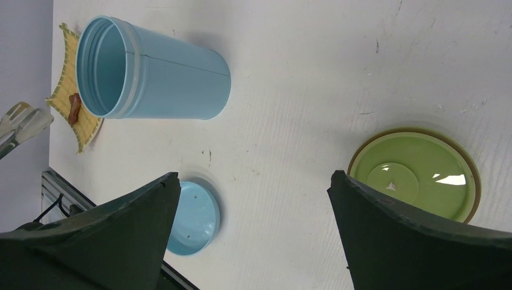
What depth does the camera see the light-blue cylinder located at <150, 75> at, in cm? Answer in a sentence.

In camera coordinates, the light-blue cylinder located at <150, 75> has a depth of 26 cm.

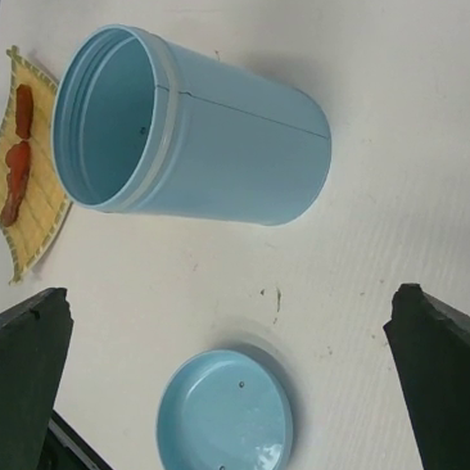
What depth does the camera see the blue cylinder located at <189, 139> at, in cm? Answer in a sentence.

In camera coordinates, the blue cylinder located at <189, 139> has a depth of 29 cm.

